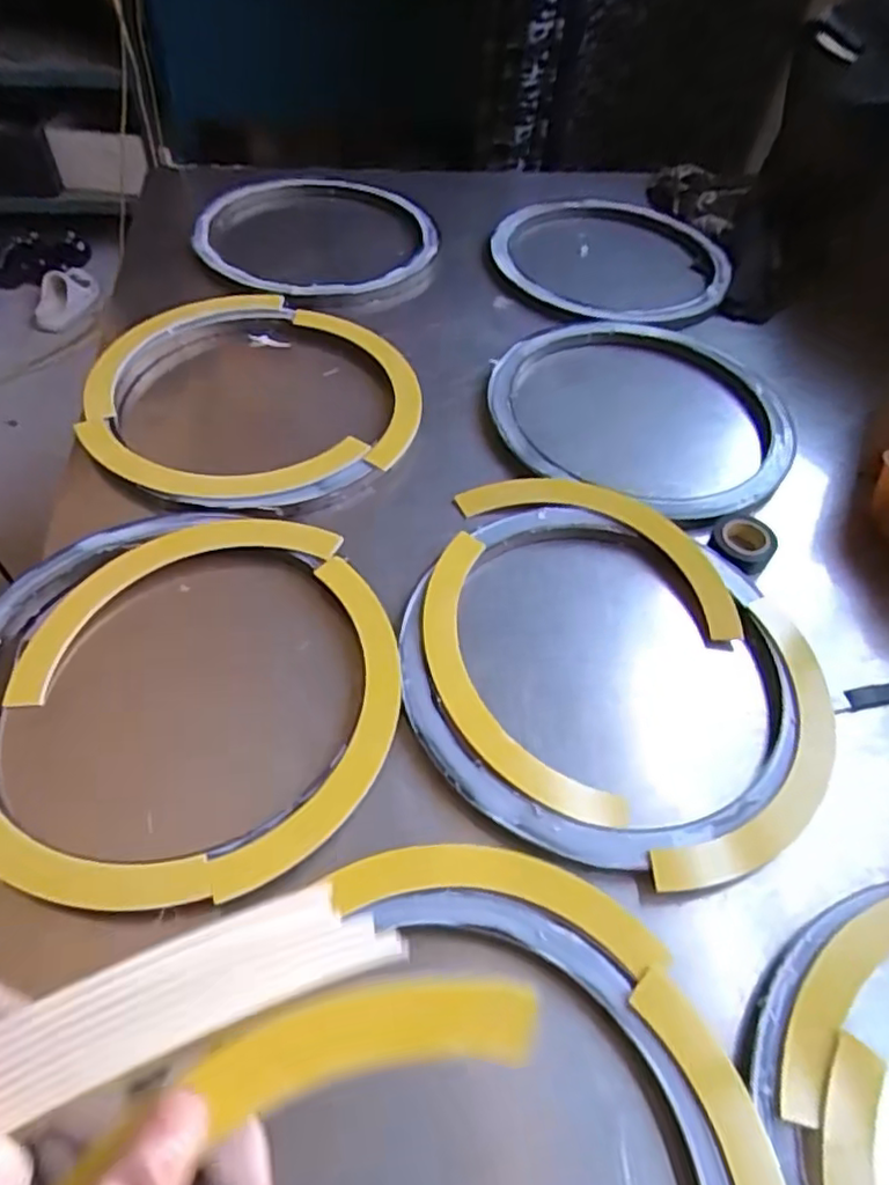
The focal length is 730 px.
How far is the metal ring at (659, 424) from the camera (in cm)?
82.1
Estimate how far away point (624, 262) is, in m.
1.022
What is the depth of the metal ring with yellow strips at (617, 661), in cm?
60.6
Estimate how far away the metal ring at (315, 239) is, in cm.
103.4
